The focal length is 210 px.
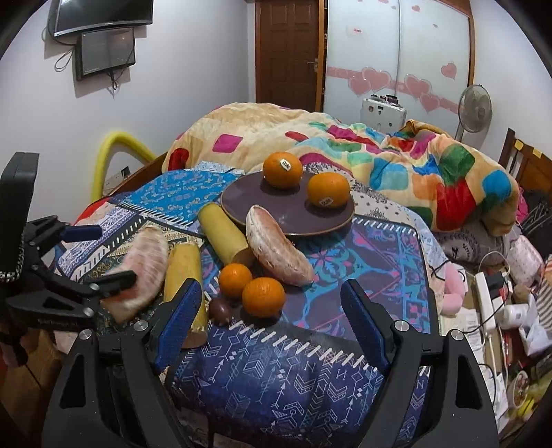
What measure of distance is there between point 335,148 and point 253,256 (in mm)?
569

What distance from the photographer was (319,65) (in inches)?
58.68

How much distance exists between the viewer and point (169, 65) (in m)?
1.13

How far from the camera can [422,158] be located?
62.1 centimetres

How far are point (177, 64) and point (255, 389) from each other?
1912mm

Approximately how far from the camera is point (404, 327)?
0.07 metres

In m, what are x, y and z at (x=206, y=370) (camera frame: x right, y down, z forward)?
(-0.049, 0.111, 0.134)

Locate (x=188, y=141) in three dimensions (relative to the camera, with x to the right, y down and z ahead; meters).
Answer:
(-0.301, -0.321, 0.704)

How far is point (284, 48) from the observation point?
1.89 m

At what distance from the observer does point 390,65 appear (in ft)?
4.09

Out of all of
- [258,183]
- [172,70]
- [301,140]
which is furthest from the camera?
[172,70]

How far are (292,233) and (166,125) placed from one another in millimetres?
1606

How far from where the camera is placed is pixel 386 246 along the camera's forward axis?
0.808 feet

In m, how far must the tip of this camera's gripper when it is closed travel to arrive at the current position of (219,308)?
0.07

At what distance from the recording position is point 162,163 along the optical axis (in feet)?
2.45

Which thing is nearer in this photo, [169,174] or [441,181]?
[169,174]

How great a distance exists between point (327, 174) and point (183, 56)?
1.79m

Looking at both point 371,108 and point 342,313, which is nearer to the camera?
point 342,313

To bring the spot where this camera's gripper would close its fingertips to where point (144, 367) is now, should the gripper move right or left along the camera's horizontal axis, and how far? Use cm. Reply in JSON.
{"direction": "left", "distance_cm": 4.2}

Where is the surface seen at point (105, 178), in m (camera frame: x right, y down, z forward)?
(-1.002, -0.305, 0.994)

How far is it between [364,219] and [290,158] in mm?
149

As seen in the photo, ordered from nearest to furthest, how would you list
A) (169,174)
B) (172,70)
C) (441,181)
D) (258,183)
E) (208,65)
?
(258,183) < (169,174) < (441,181) < (172,70) < (208,65)

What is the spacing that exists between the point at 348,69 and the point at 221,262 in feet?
6.80

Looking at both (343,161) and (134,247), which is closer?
(134,247)

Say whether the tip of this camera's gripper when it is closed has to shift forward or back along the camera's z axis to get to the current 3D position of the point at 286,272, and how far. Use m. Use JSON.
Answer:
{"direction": "forward", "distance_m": 0.060}

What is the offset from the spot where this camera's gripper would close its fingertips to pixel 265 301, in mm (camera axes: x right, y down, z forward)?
(-5, 21, 32)

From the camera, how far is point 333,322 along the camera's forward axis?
0.17m
